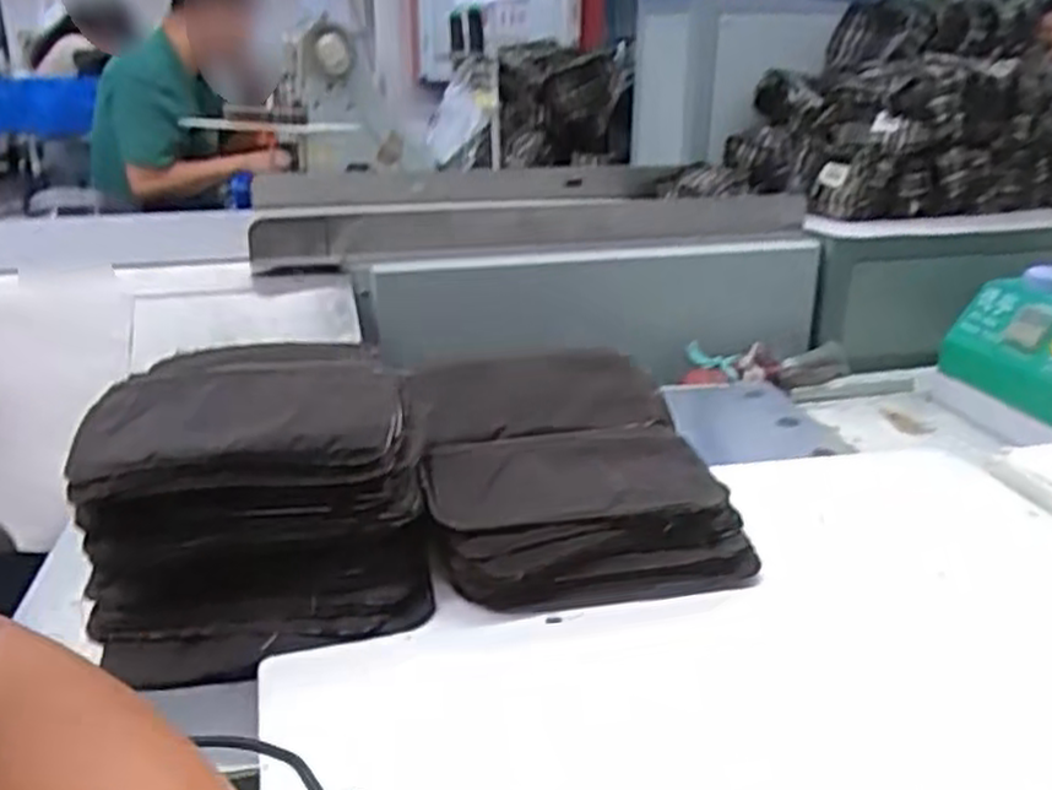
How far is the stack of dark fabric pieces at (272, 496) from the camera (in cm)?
55.8
